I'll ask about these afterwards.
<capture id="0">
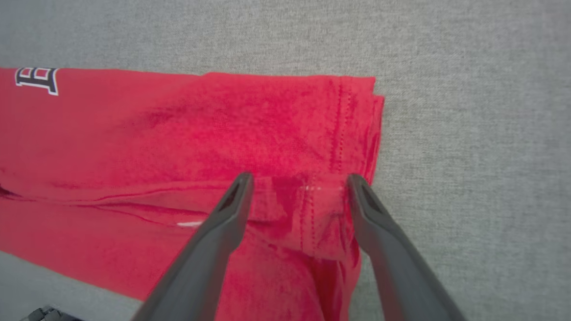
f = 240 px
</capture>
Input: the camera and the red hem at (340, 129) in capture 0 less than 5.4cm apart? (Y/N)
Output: N
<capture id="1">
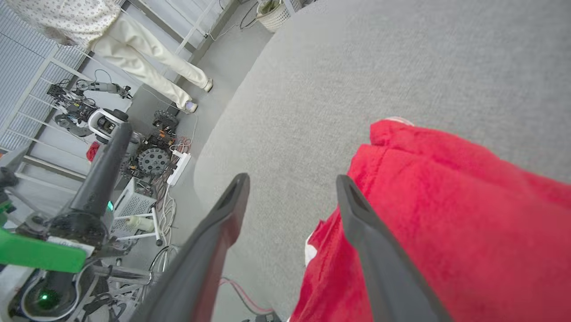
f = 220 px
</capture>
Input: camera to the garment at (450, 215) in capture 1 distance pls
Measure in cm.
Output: 12.5cm
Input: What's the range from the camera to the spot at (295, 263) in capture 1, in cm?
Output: 21.2cm
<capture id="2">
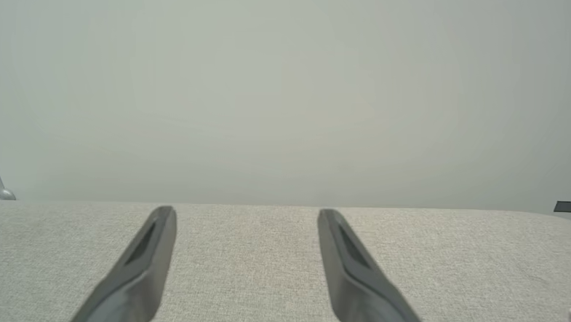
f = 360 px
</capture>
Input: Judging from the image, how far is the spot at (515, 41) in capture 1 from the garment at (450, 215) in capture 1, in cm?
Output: 13.9cm
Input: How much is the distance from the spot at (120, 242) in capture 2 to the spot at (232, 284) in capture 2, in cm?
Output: 14.9cm
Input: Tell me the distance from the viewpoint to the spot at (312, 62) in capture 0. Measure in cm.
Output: 13.7cm
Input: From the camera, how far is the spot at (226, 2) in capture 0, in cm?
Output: 16.0cm
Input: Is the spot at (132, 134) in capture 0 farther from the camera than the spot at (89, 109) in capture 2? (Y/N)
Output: N
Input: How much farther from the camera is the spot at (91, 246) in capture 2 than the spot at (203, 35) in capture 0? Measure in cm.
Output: 20.2cm
